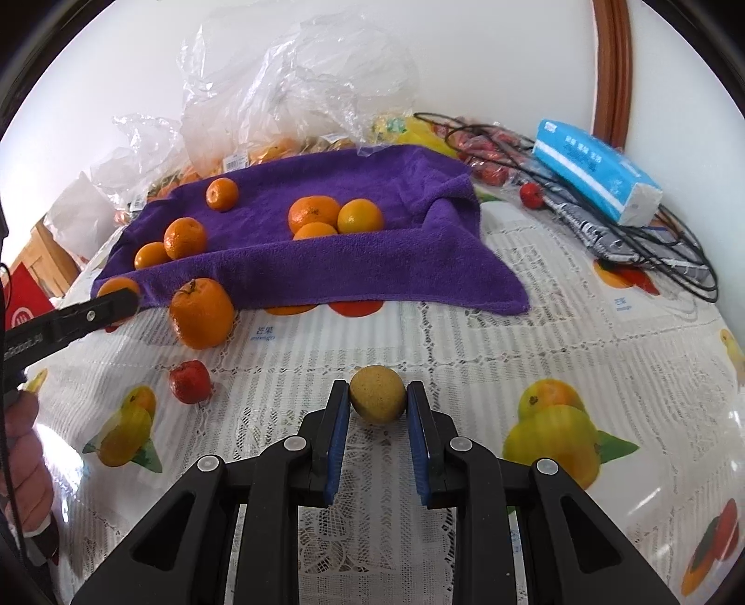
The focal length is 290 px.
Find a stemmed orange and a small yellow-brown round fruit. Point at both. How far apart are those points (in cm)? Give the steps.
Stemmed orange: pixel (201, 313), depth ≈ 13.9 cm
Small yellow-brown round fruit: pixel (377, 393), depth ≈ 10.7 cm
Difference in the image plane ≈ 10.4 cm
Depth difference = 13.9 - 10.7 = 3.2 cm
Total distance = √(difference in the image plane² + depth difference²) = √(10.4² + 3.2²) = 10.9 cm
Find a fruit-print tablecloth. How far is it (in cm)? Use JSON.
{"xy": [466, 354], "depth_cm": 14.3}
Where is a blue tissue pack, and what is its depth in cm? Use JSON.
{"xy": [596, 172], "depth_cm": 20.0}
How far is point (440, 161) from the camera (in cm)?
26.5
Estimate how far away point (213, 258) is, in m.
0.162
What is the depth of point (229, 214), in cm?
27.9
